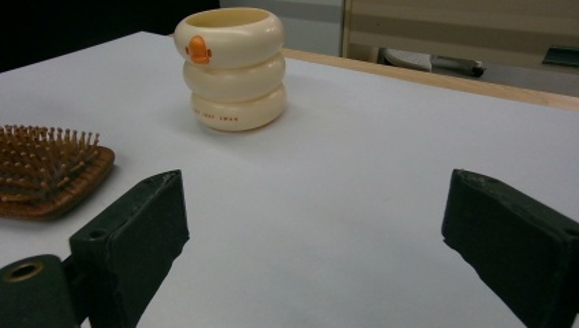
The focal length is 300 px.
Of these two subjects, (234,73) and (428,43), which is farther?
(428,43)

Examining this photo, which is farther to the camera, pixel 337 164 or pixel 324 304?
pixel 337 164

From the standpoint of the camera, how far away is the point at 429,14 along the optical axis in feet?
3.97

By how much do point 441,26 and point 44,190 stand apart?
1.42 meters

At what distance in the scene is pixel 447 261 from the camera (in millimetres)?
179

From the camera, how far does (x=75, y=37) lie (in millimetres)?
1225

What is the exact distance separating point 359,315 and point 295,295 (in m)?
0.04

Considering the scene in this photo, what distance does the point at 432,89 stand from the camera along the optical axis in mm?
364

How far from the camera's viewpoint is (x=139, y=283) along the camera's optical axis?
2.70 inches

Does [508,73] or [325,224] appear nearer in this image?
[325,224]

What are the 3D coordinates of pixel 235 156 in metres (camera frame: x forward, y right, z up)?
(0.271, -0.048, 0.007)

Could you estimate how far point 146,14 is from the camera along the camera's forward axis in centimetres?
139.6

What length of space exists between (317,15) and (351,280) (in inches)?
58.11

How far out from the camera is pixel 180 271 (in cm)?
18.1

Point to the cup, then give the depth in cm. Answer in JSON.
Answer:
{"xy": [232, 67], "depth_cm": 25.9}

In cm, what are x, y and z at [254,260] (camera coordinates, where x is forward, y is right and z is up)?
(18.5, -2.1, -6.0)

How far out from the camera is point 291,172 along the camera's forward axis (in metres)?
0.25
